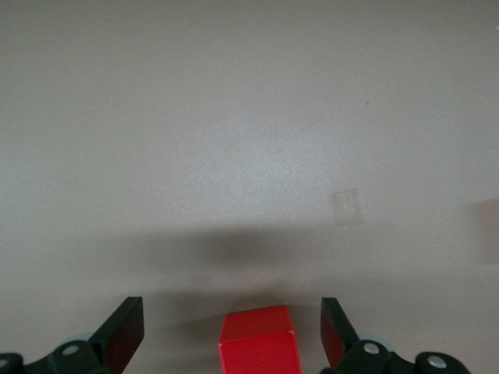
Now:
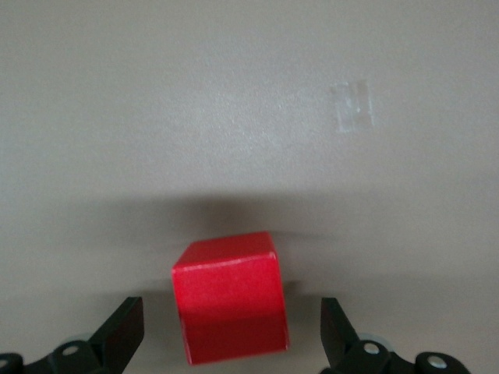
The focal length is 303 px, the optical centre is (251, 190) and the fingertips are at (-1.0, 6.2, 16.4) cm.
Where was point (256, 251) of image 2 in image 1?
[278, 327]
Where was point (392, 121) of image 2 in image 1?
[379, 219]
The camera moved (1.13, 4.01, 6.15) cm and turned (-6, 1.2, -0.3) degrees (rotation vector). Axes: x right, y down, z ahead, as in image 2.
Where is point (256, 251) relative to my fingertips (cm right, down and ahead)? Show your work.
In image 1: (278, 327)
Lens distortion: small
Corrected for the turn = (278, 327) rotated by (6, -1.2, 0.3) degrees = (270, 290)
Disparity in y = 290 - 251 = 39 px
Pixels from centre = 290 - 190 = 100 px
Depth = (focal length × move down - pixels from centre × move ahead) / disparity = (303 × 4.01 - 100 × 6.15) / 39 = (1215.03 - 615) / 39 = 600.03 / 39 = 15.4 cm
Right of the camera = (x - centre x) × depth / focal length = (256 - 251) × 15.4 / 303 = 0.3 cm
Down from the camera = (y - centre y) × depth / focal length = (251 - 190) × 15.4 / 303 = 3.1 cm
From the fingertips = (right, down, depth) - fingertips = (0.3, 3.1, 15.4) - (-1.0, 6.2, 16.4) = (1.3, -3.1, -1.0) cm
Would the fingertips close on that exact spot? no
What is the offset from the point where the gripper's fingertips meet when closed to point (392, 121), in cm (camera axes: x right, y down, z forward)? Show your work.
In image 1: (379, 219)
Lens distortion: small
Corrected for the turn = (379, 219) rotated by (6, -1.2, 0.3) degrees = (371, 188)
Disparity in y = 188 - 121 = 67 px
Pixels from centre = 188 - 190 = -2 px
Depth = (focal length × move down - pixels from centre × move ahead) / disparity = (303 × 4.01 - (-2) × 6.15) / 67 = (1215.03 - (-12.3)) / 67 = 1227.33 / 67 = 18.3 cm
Right of the camera = (x - centre x) × depth / focal length = (392 - 251) × 18.3 / 303 = 8.5 cm
Down from the camera = (y - centre y) × depth / focal length = (121 - 190) × 18.3 / 303 = -4.2 cm
From the fingertips = (right, down, depth) - fingertips = (8.5, -4.2, 18.3) - (-1.0, 6.2, 16.4) = (9.5, -10.4, 1.9) cm
Would the fingertips close on that exact spot? no
